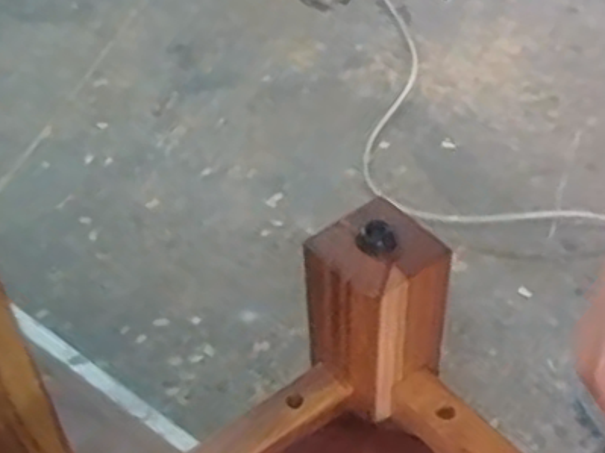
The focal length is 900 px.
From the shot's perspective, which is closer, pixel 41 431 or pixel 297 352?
pixel 41 431

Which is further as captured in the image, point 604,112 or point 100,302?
point 604,112

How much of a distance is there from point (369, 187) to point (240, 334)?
43.1 cm

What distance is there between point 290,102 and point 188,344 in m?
0.613

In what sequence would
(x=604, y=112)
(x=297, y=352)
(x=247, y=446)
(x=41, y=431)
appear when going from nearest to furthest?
1. (x=247, y=446)
2. (x=41, y=431)
3. (x=297, y=352)
4. (x=604, y=112)

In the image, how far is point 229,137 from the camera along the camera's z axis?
1.810 meters

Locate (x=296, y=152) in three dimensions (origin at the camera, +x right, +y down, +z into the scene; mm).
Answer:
(-13, -140, 1709)

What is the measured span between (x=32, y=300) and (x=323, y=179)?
565mm

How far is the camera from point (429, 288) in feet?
1.240

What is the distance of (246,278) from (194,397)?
0.819 feet

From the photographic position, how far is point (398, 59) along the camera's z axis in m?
2.045

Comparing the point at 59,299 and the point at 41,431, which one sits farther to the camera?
the point at 59,299

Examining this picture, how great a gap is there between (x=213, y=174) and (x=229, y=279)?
0.275 m

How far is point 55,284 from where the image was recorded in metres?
1.534

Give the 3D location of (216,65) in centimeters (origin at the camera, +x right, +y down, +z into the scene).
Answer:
(-20.3, -37.5, 211.3)

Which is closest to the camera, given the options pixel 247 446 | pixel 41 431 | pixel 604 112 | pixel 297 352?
pixel 247 446

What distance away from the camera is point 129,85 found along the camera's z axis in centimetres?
200.4

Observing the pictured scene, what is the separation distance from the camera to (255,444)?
39.3 centimetres

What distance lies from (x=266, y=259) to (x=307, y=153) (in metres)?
0.272

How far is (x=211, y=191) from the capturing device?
1.673 meters

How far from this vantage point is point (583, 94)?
6.048ft

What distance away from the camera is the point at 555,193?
5.334ft

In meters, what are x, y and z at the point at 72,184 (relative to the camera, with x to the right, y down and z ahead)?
(-0.450, -0.083, 1.742)
